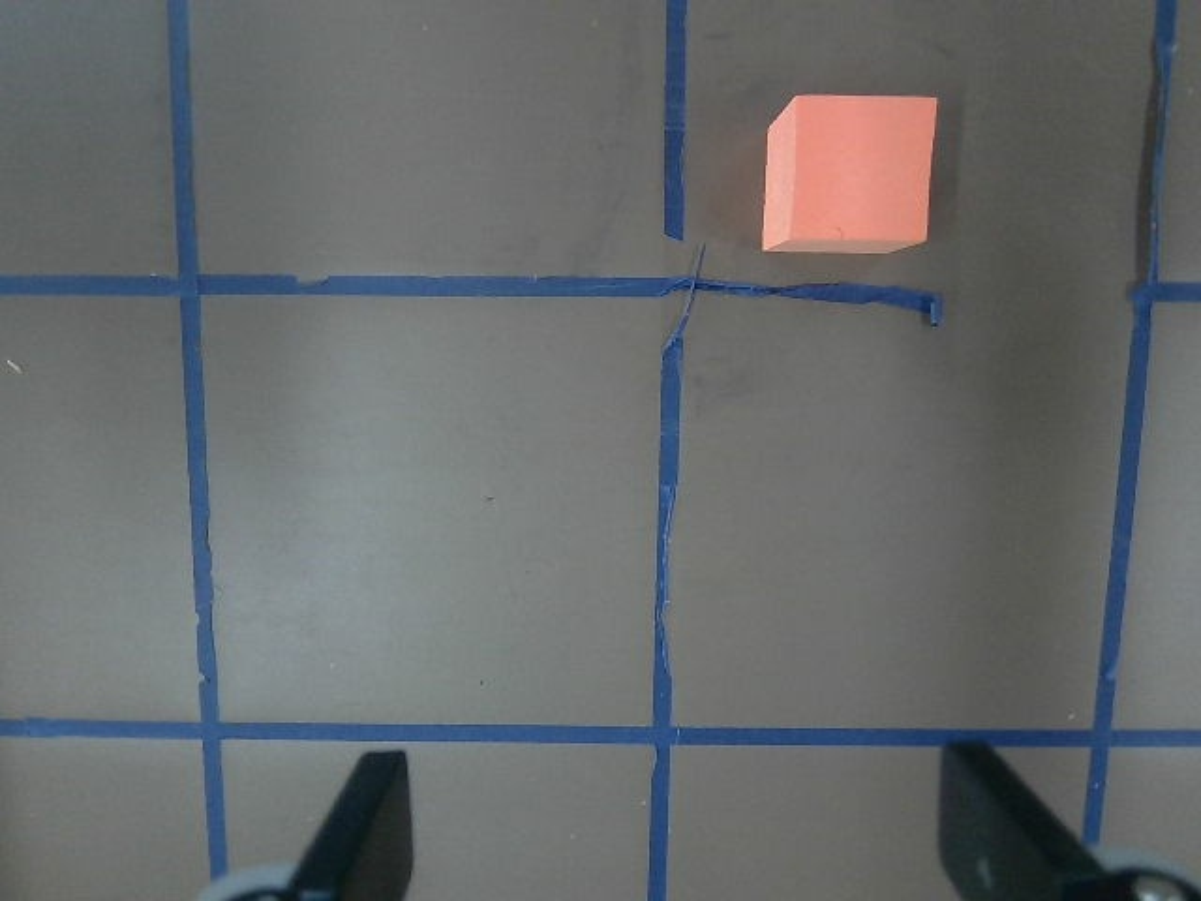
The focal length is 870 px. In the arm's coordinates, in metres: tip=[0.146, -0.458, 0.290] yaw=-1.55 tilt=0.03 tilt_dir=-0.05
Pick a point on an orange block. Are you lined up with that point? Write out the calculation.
Orange block: pixel (849, 158)
Where the gripper would land: (631, 521)
Gap right in the picture: about 0.094 m
Gap up in the picture: about 0.165 m
Picture right, in the arm's axes = (cos(yaw), sin(yaw)) = (cos(-1.55), sin(-1.55)) = (0.021, -1.000)
Picture up, in the arm's axes = (-sin(yaw), cos(yaw)) = (1.000, 0.021)
Move = gap right * picture right + gap up * picture up = 0.094 * (0.021, -1.000) + 0.165 * (1.000, 0.021) = (0.167, -0.091) m
New position = tip + move = (0.146, -0.458) + (0.167, -0.091) = (0.313, -0.549) m
Length of the move = sqrt(0.167^2 + (-0.091)^2) = 0.190 m
Lined up (within 0.02 m)? 0.190 >= 0.02, so no
